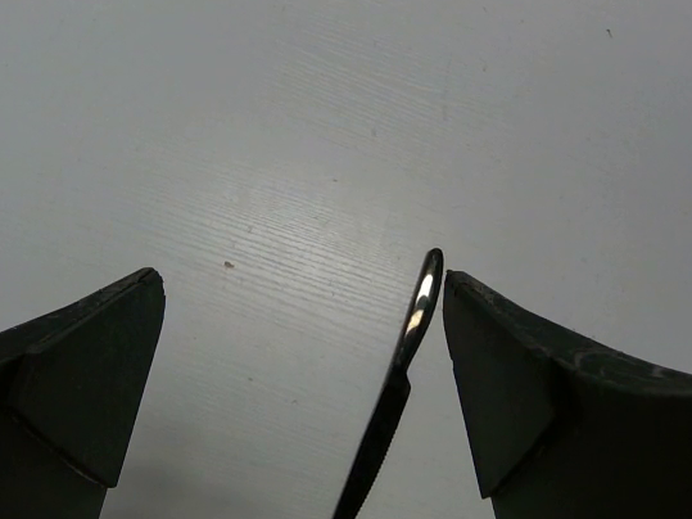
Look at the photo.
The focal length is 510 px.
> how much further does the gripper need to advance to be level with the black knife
~52 millimeters
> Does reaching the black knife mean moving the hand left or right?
right
